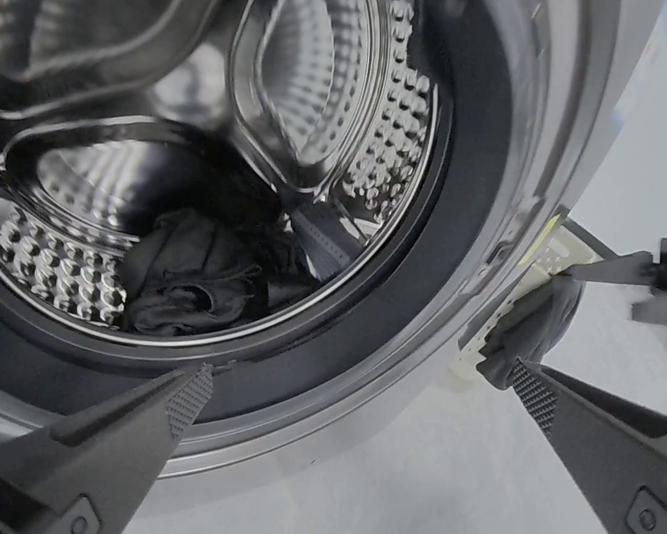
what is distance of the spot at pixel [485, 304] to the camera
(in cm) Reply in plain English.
Along the camera's viewing axis, the spot at pixel [485, 304] is 30.0 cm out.
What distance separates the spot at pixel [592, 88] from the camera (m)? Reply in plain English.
The range from the camera to the spot at pixel [592, 88] is 0.142 m.
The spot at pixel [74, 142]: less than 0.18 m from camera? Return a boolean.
false
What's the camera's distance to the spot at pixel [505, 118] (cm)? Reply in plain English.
From the lens, the spot at pixel [505, 118] is about 13.3 cm away.
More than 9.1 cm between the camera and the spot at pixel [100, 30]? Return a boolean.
true
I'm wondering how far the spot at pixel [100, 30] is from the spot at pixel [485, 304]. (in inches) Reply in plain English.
The distance separating the spot at pixel [485, 304] and the spot at pixel [100, 30] is roughly 18.3 in.
